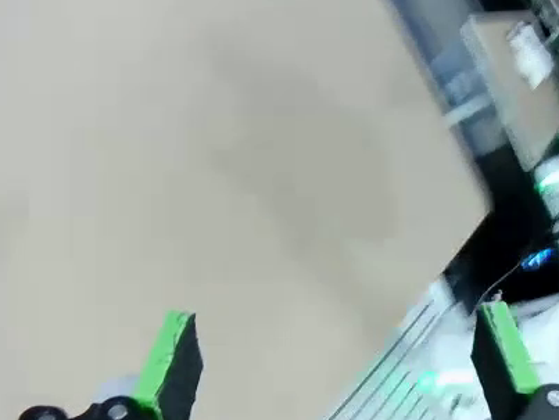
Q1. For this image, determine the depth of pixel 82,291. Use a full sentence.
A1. Seen from the camera, pixel 82,291 lies at a depth of 39.7 centimetres.

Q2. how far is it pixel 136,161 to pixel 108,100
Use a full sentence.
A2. As the crow flies, pixel 136,161 to pixel 108,100 is 6.7 centimetres.

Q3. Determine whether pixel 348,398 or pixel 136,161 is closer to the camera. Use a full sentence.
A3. In the comparison between pixel 348,398 and pixel 136,161, the closer to the camera is pixel 136,161.

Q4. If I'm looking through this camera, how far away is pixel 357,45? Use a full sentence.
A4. Pixel 357,45 has a depth from the camera of 82.6 centimetres.

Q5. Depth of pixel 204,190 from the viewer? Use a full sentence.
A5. Pixel 204,190 appears at a camera distance of 51.7 centimetres.

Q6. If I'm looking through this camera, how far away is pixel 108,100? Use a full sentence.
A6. Pixel 108,100 appears at a camera distance of 46.9 centimetres.

